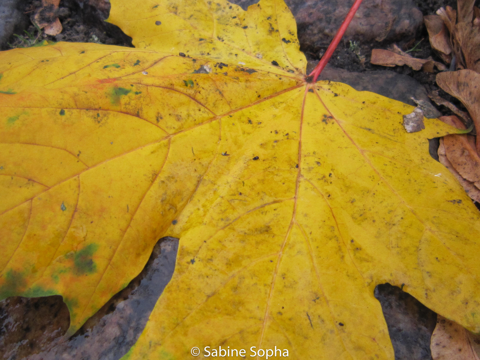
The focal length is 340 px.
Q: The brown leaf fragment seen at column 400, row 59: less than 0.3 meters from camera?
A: yes
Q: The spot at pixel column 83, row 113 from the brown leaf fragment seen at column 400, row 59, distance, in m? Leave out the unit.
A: 0.119
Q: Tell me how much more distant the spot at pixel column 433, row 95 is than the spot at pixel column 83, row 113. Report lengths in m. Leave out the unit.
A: 0.037
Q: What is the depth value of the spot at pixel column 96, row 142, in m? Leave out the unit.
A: 0.089
